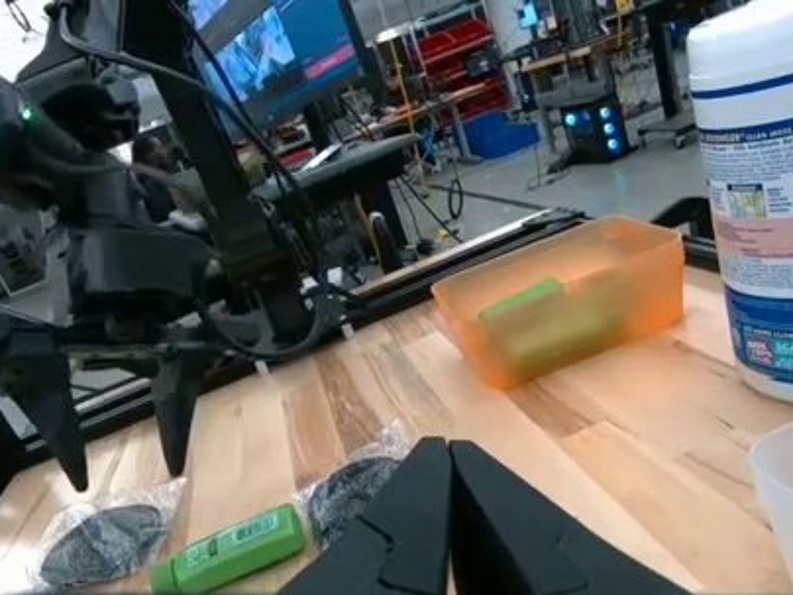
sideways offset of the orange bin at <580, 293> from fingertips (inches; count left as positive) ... -5
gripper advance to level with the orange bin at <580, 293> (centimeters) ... 37
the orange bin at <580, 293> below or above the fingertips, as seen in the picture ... above
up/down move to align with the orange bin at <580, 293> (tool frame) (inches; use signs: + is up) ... -3
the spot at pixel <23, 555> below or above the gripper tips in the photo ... below
